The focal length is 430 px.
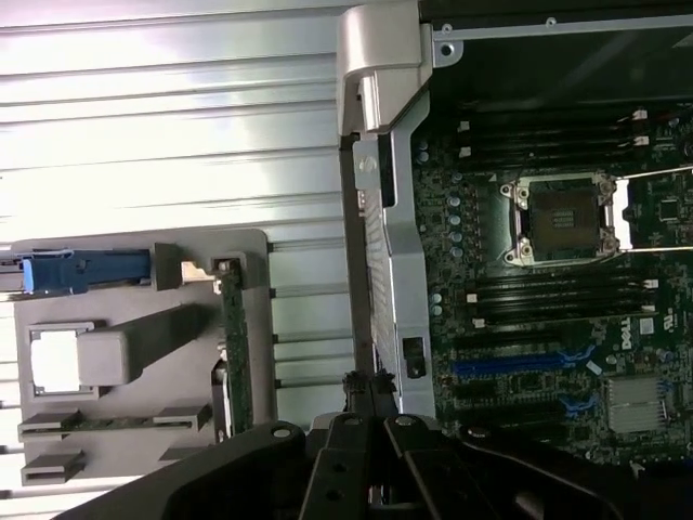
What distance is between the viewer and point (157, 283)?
1.067ft

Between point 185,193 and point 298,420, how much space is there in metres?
0.22

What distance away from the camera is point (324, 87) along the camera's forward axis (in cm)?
36.3

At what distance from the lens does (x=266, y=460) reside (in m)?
0.09

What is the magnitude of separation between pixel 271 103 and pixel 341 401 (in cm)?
26.5

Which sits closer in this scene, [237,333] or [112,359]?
[112,359]

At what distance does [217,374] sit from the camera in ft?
0.98

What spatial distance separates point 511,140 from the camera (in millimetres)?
349

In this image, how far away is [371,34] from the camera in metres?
0.20

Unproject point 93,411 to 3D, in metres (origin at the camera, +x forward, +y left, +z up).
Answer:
(0.364, 0.217, -0.126)

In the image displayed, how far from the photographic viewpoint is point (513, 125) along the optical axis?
13.72 inches

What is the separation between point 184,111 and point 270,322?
196 millimetres

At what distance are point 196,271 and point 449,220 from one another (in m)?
0.22

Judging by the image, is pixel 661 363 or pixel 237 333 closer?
pixel 237 333

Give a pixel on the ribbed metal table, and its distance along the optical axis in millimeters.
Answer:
(161,130), 365 millimeters

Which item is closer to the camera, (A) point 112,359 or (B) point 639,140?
(A) point 112,359

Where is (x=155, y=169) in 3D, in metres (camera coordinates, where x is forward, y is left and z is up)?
(0.367, 0.164, 0.083)

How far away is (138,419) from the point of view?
0.35 meters
